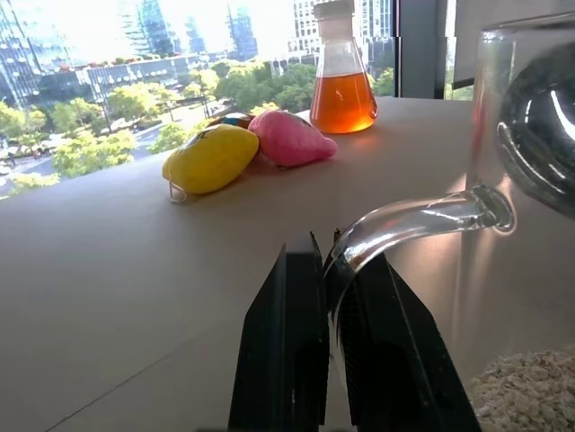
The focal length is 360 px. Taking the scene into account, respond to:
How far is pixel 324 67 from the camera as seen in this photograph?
0.452 metres

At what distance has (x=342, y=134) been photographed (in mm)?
472

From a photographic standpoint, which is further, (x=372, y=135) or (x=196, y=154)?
(x=372, y=135)

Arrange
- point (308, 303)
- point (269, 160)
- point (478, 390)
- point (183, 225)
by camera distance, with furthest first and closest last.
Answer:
point (269, 160) > point (183, 225) > point (478, 390) > point (308, 303)

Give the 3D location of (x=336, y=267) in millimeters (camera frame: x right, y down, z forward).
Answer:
(10, 11, 78)

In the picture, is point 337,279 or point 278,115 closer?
point 337,279

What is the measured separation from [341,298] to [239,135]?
0.296 meters

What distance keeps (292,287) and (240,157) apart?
0.291 meters

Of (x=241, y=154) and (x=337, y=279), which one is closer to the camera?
(x=337, y=279)

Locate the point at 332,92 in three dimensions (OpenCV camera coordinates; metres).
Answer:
(0.055, -0.157, 0.454)

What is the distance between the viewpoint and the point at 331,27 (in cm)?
44.3

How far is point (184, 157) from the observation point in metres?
0.337

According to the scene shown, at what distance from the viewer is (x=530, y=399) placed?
12.0 centimetres

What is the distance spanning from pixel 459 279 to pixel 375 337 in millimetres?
129

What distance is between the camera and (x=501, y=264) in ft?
0.565

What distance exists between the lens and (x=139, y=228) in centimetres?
30.4

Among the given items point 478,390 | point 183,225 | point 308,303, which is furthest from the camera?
point 183,225

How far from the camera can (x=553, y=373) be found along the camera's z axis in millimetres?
126

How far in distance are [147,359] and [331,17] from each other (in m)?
0.429

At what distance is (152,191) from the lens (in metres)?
0.374

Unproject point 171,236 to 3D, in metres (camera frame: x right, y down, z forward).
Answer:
(-0.091, 0.015, 0.282)

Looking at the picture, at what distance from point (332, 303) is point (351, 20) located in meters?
0.451

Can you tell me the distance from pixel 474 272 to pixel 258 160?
26.6cm
